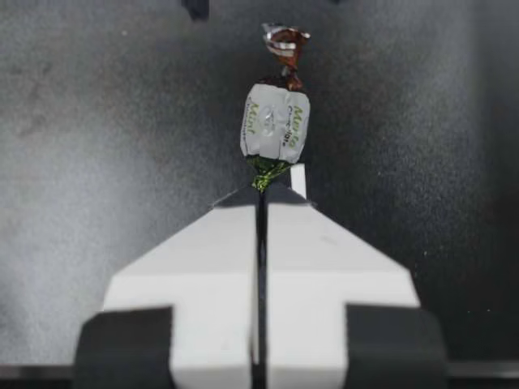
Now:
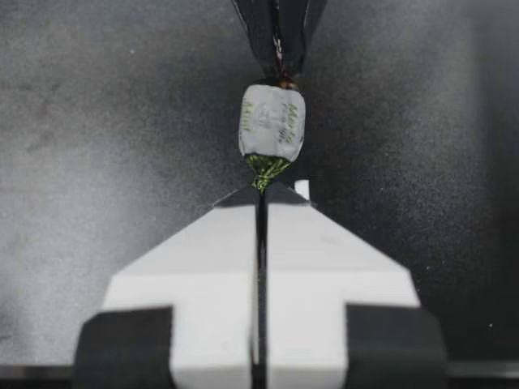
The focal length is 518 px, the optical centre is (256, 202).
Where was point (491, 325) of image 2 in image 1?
[489, 309]
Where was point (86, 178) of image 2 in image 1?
[79, 164]
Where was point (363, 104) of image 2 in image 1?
[360, 86]
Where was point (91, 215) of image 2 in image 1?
[84, 202]
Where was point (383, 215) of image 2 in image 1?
[380, 199]
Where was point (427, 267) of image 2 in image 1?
[424, 253]
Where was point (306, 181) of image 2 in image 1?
[302, 166]
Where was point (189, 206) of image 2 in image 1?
[183, 192]
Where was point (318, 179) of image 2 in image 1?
[313, 163]
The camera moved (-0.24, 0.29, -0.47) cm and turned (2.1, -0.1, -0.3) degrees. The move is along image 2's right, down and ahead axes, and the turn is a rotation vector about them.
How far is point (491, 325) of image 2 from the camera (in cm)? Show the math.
In image 1: (489, 309)
Lens distortion: small
Without the rotation = (489, 309) rotated by (-2.1, 0.1, 0.3) degrees = (491, 330)
Shift in y = 330 - 325 = 5 px, too small to triangulate
Estimated depth ≈ 32.6 cm
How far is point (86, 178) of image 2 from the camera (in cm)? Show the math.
In image 1: (79, 164)
Lens distortion: small
Without the rotation = (79, 164) rotated by (-2.1, 0.1, 0.3) degrees = (81, 182)
Shift in x = 81 - 86 = -5 px, too small to triangulate
Estimated depth ≈ 37.0 cm
